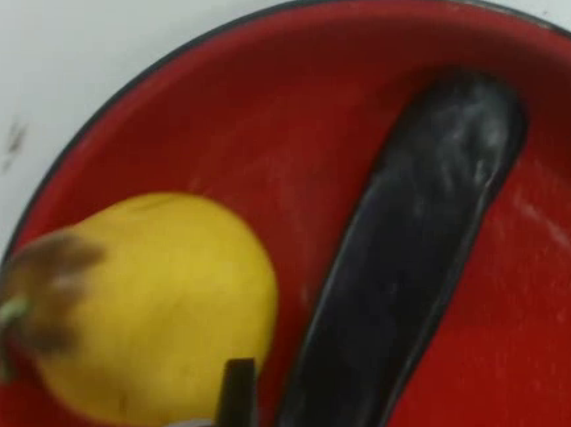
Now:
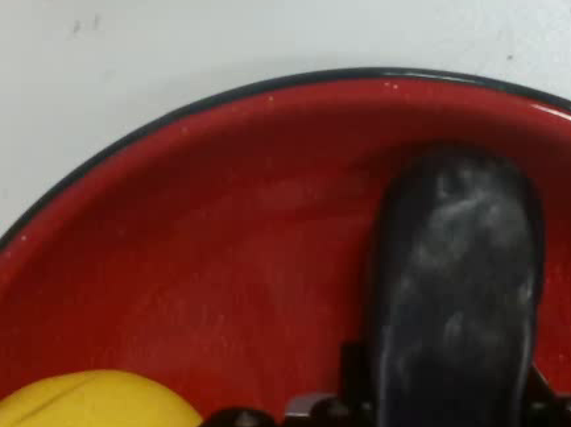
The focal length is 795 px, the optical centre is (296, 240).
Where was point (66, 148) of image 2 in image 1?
[176, 35]
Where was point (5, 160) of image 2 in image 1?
[125, 37]
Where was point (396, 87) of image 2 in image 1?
[454, 10]
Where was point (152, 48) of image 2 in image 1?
out of view
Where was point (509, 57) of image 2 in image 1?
[544, 13]
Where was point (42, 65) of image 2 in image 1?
out of view
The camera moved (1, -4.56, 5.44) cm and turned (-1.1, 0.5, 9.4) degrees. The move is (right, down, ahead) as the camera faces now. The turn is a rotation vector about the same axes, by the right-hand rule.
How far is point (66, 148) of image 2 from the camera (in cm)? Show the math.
Match in image 1: (176, 35)
Lens distortion: small
Corrected for the turn = (176, 35) rotated by (1.1, -0.5, -9.4) degrees = (135, 42)
Disparity in y = 42 − 148 = -106 px
Pixels from centre = 42 − 240 = -198 px
Depth = (focal length × move down − pixels from centre × move ahead) / disparity = (795 × (-4.56) − (-198) × 5.44) / (-106) = (-3625.2 − (-1077.12)) / (-106) = -2548.08 / (-106) = 24.0 cm
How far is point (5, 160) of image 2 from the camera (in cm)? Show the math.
Match in image 1: (125, 37)
Lens distortion: small
Corrected for the turn = (125, 37) rotated by (1.1, -0.5, -9.4) degrees = (85, 52)
Disparity in y = 52 − 160 = -108 px
Pixels from centre = 52 − 240 = -188 px
Depth = (focal length × move down − pixels from centre × move ahead) / disparity = (795 × (-4.56) − (-188) × 5.44) / (-108) = (-3625.2 − (-1022.72)) / (-108) = -2602.48 / (-108) = 24.1 cm
